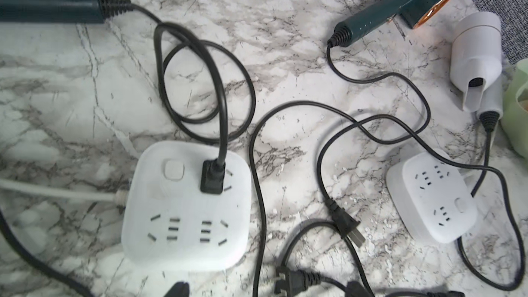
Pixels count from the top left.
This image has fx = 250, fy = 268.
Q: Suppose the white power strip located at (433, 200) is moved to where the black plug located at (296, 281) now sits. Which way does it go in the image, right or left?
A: Left
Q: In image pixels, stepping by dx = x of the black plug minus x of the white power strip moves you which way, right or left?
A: Left
